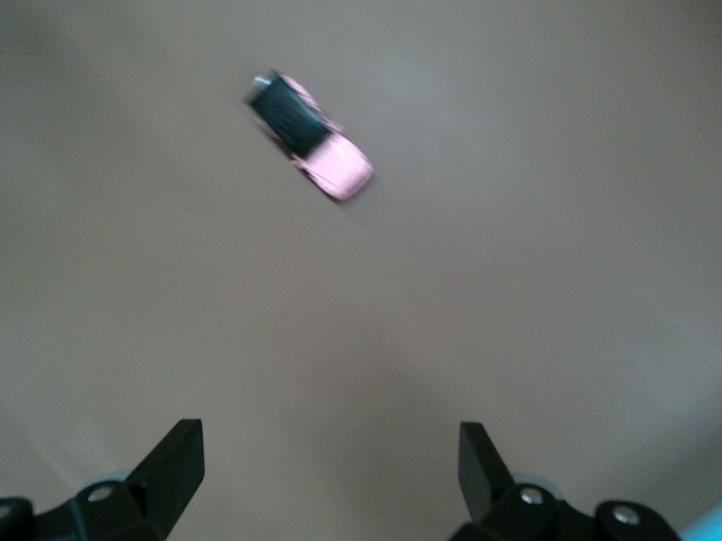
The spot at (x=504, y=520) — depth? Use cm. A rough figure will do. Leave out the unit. 10
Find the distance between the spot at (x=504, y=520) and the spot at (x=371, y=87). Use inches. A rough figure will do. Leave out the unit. 16
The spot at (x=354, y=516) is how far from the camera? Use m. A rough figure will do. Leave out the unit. 0.47
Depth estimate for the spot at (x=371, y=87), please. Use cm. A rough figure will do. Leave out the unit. 43
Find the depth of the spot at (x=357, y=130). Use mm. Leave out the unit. 436
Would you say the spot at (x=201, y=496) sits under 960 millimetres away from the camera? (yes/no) yes
